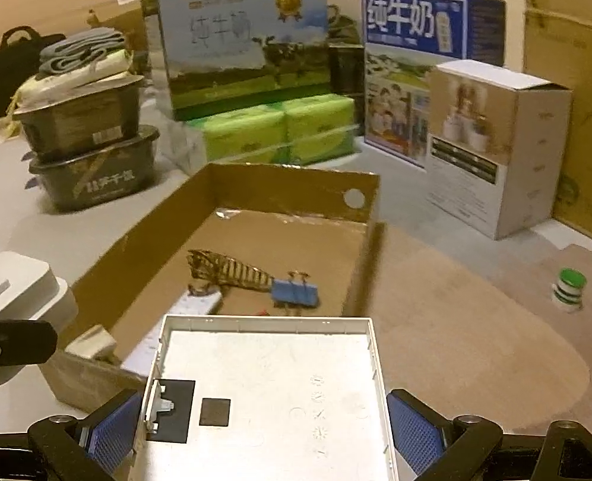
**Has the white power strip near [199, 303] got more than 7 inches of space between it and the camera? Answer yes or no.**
yes

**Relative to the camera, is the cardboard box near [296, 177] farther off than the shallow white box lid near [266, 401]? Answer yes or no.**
yes

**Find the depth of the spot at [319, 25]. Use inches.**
25.8 inches

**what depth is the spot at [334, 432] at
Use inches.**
5.2 inches

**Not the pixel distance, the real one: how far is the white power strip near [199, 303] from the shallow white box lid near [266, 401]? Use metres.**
0.255 metres

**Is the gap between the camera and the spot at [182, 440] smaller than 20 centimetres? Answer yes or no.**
yes

